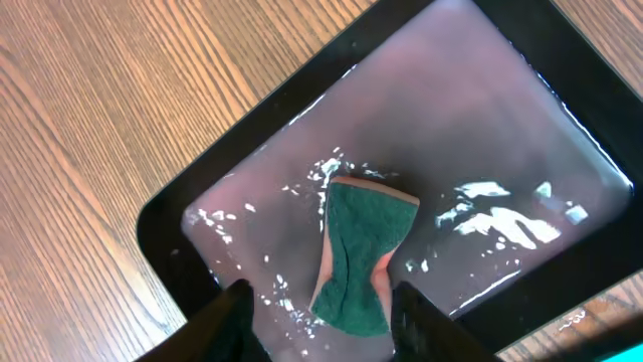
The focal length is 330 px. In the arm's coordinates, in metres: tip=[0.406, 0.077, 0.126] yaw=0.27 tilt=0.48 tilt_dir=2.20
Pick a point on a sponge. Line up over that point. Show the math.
Sponge: at (372, 211)
Going straight down, the gripper lands at: (351, 237)
Error right in the image: about 0.012 m
Error up in the image: about 0.015 m
Image right, in the arm's axes = (cos(yaw), sin(yaw)) = (cos(0.27), sin(0.27)) = (0.964, 0.267)
Image up, in the arm's axes = (-sin(yaw), cos(yaw)) = (-0.267, 0.964)
Move = error right * image right + error up * image up = 0.012 * (0.964, 0.267) + 0.015 * (-0.267, 0.964) = (0.008, 0.018) m
Goal = tip + move = (0.406, 0.077) + (0.008, 0.018) = (0.414, 0.095) m
Distance to move = sqrt(0.008^2 + 0.018^2) = 0.01970 m
Lined up already (within 0.02 m)? 0.01970 < 0.02, so yes
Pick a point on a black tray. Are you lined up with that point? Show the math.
Black tray: at (599, 261)
Going straight down, the gripper lands at: (351, 237)
Error right in the image: about 0.132 m
Error up in the image: about -0.007 m
Image right, in the arm's axes = (cos(yaw), sin(yaw)) = (cos(0.27), sin(0.27)) = (0.964, 0.267)
Image up, in the arm's axes = (-sin(yaw), cos(yaw)) = (-0.267, 0.964)
Move = error right * image right + error up * image up = 0.132 * (0.964, 0.267) + (-0.007) * (-0.267, 0.964) = (0.129, 0.028) m
Goal = tip + move = (0.406, 0.077) + (0.129, 0.028) = (0.535, 0.105) m
Distance to move = sqrt(0.129^2 + 0.028^2) = 0.132 m
Lined up (within 0.02 m)? 0.132 >= 0.02, so no
